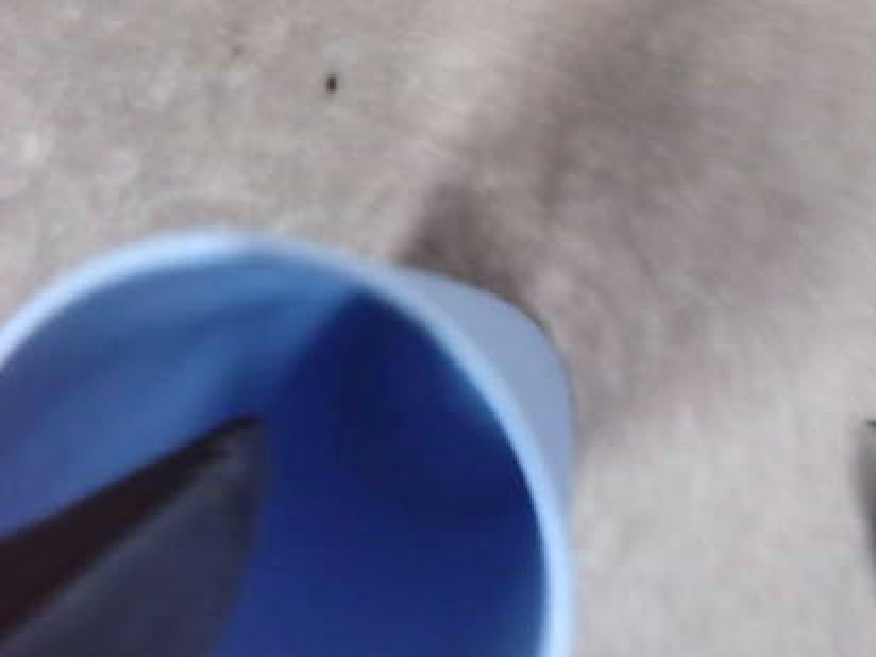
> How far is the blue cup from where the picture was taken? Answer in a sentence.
The depth is 7.0 inches.
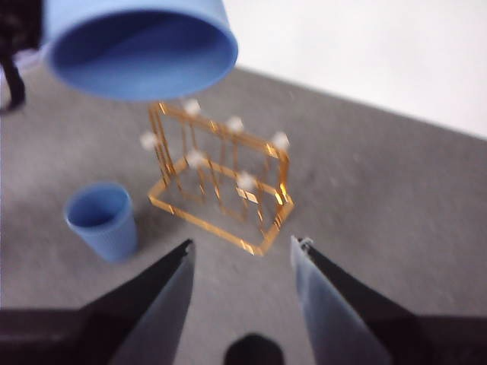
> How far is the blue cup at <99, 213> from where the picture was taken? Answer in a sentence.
The depth is 19.9 inches.
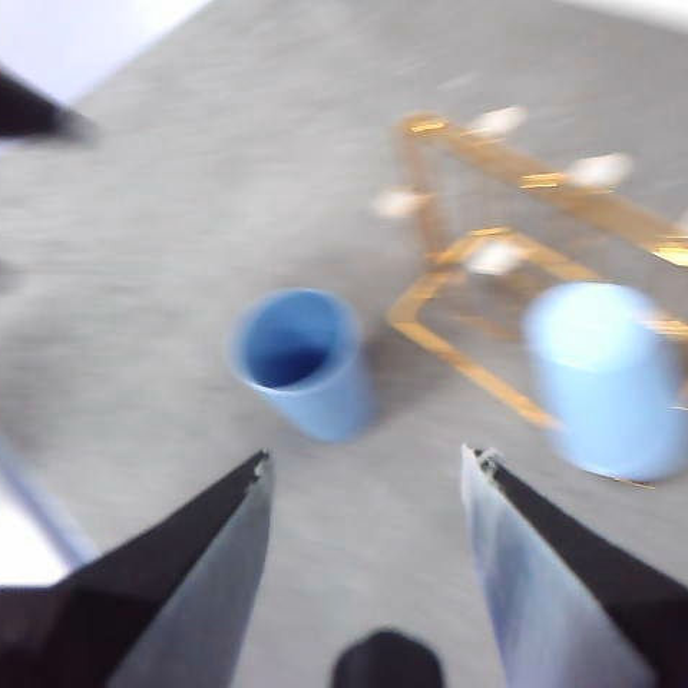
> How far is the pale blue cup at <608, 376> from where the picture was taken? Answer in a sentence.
The depth is 13.1 inches.
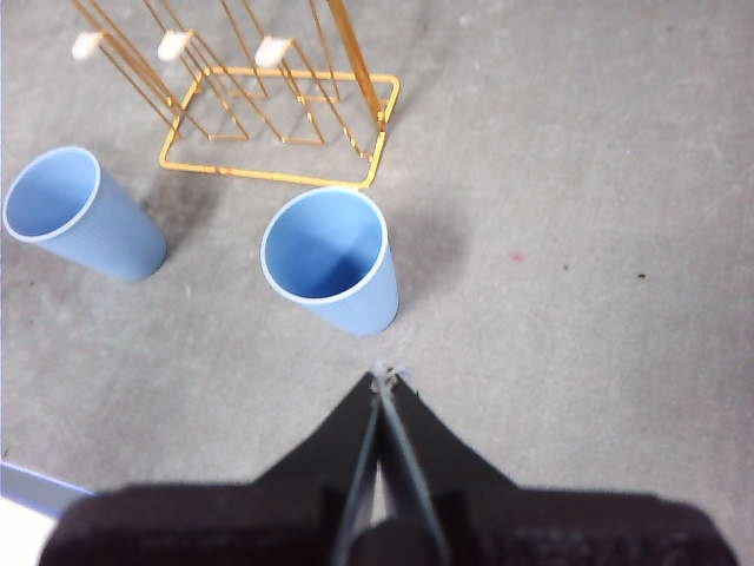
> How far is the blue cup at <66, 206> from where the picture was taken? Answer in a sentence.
The depth is 17.8 inches.
